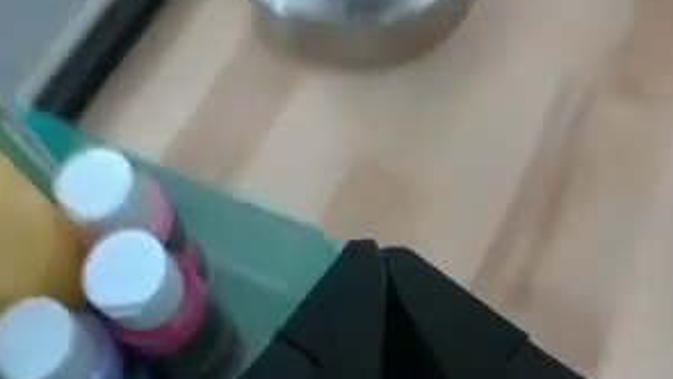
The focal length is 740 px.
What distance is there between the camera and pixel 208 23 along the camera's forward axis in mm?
414

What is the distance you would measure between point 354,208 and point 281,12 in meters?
0.106

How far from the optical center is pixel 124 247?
23.4 cm

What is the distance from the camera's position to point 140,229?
0.251m

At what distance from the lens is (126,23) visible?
1.317 ft

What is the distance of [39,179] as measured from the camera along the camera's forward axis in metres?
0.275

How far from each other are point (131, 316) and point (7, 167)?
5.9 cm

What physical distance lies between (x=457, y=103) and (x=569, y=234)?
0.085m

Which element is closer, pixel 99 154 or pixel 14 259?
pixel 14 259

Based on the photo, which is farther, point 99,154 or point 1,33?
point 1,33

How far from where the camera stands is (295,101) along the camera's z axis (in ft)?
1.265

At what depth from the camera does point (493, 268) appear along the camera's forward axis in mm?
332

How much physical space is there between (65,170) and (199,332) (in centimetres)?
7.3

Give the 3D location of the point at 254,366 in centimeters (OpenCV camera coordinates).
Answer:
(-0.8, 1.6, 7.0)

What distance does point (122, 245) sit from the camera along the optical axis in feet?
0.768

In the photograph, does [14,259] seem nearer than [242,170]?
Yes

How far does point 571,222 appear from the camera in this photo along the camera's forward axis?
338 millimetres

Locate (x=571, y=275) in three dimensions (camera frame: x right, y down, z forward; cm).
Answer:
(10.2, 3.7, 32.7)

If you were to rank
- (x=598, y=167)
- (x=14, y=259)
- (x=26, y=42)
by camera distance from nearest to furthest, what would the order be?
(x=14, y=259) < (x=598, y=167) < (x=26, y=42)

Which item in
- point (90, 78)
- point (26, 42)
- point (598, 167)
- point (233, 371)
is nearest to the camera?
point (233, 371)

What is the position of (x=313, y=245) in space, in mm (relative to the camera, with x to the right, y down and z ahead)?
(-9, 22, 294)

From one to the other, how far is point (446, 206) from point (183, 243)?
0.135 meters
